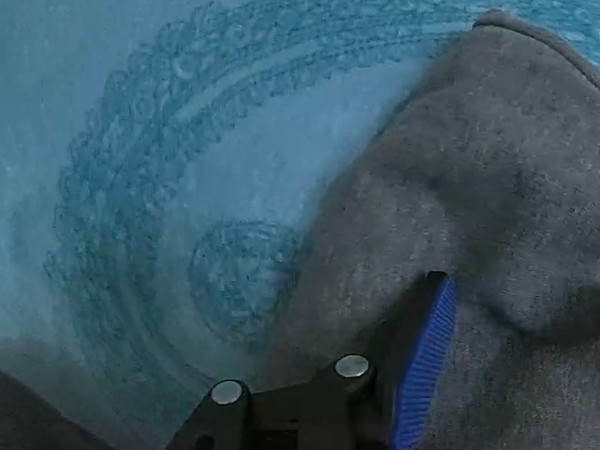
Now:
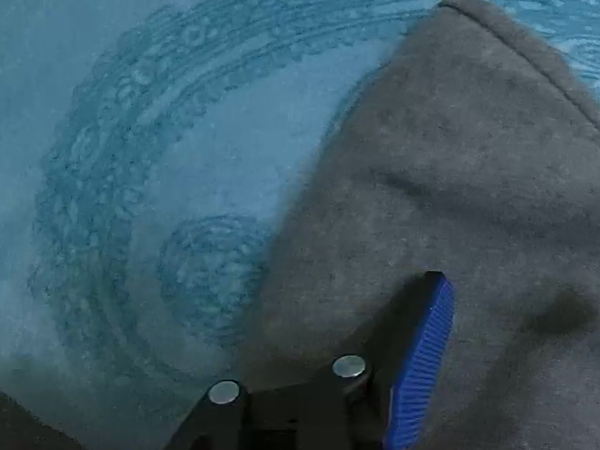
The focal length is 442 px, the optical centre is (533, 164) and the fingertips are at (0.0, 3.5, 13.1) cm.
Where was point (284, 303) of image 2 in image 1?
[307, 302]
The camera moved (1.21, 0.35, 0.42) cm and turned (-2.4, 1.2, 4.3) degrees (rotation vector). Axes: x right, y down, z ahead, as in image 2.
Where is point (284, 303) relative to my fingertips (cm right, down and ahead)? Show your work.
Match in image 1: (307, 302)
Lens distortion: too large to triangulate
Estimated depth ≈ 12.2 cm
Right of the camera ≈ -8.1 cm
Down from the camera ≈ 4.5 cm
Offset = (right, down, depth) − fingertips = (-8.1, 4.5, 12.2) − (0.0, 3.5, 13.1) = (-8.1, 1.0, -0.9) cm
Would the fingertips close on that exact spot? no
